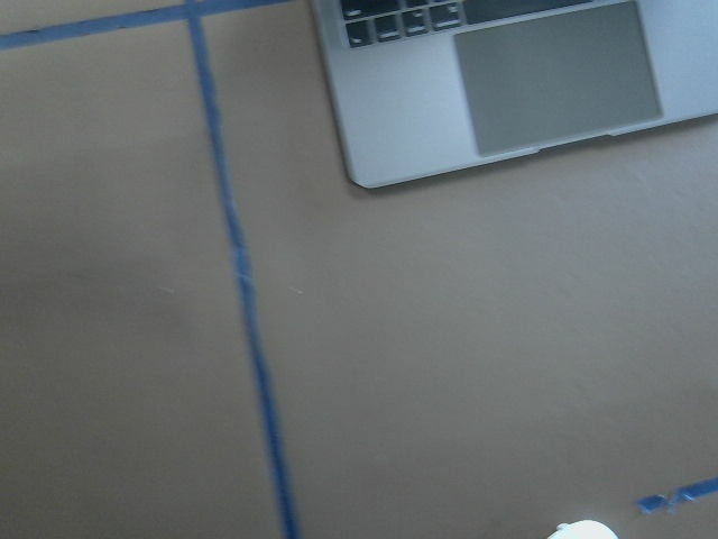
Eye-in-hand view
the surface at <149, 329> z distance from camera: 32.0 centimeters
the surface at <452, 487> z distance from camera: 33.4 centimeters
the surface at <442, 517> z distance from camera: 33.3 centimeters
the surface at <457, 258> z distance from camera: 34.0 centimeters
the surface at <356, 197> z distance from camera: 33.6 centimeters
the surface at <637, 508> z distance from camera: 34.5 centimeters
